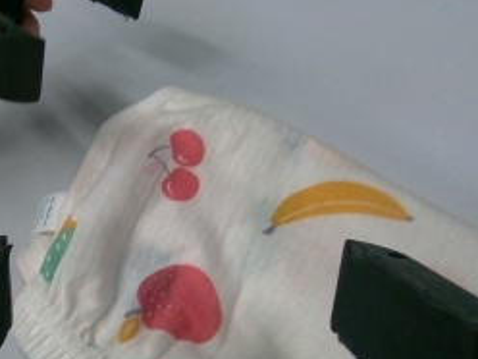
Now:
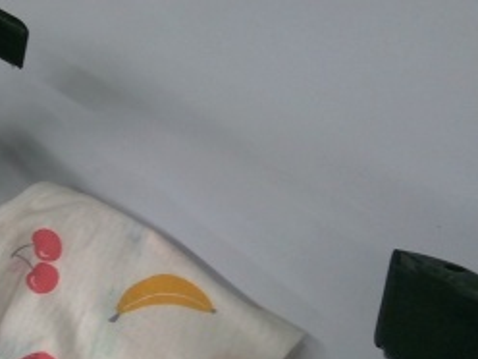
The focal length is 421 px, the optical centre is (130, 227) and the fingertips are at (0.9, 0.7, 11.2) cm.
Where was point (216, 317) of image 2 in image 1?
[414, 225]
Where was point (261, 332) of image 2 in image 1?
out of view
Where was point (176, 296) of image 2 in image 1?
[354, 203]
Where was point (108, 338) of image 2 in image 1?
[263, 252]
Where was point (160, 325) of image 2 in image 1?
[333, 236]
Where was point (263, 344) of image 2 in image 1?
out of view
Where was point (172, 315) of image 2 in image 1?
[349, 225]
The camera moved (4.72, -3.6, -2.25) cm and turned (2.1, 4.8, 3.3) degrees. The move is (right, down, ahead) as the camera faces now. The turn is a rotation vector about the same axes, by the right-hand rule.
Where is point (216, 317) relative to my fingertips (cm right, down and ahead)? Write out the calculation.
Match in image 1: (414, 225)
Lens distortion: small
Corrected for the turn = (414, 225) rotated by (-2.1, -4.8, -3.3) degrees = (365, 226)
Shift in x = 365 − 216 = 149 px
Pixels from centre = 365 − 130 = 235 px
Depth = (focal length × move right − pixels from centre × move ahead) / shift = (421 × 4.72 − 235 × (-2.25)) / 149 = (1987.12 − (-528.75)) / 149 = 2515.87 / 149 = 16.9 cm
Right of the camera = (x − centre x) × depth / focal length = (216 − 130) × 16.9 / 421 = 3.5 cm
Down from the camera = (y − centre y) × depth / focal length = (317 − 227) × 16.9 / 421 = 3.6 cm
Offset = (right, down, depth) − fingertips = (3.5, 3.6, 16.9) − (0.9, 0.7, 11.2) = (2.6, 2.9, 5.7) cm
Is that point where the fingertips would close? no
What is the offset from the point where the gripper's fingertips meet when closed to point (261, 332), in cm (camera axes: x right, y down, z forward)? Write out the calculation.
Match in image 1: out of view, so can't triangulate
Depth by eye ≈ 15.8 cm
Right of the camera = (x − centre x) × depth / focal length = (261 − 130) × 15.8 / 421 = 4.9 cm
Down from the camera = (y − centre y) × depth / focal length = (332 − 227) × 15.8 / 421 = 3.9 cm
Offset = (right, down, depth) − fingertips = (4.9, 3.9, 15.8) − (0.9, 0.7, 11.2) = (4.0, 3.2, 4.6) cm
Is that point where the fingertips would close? no
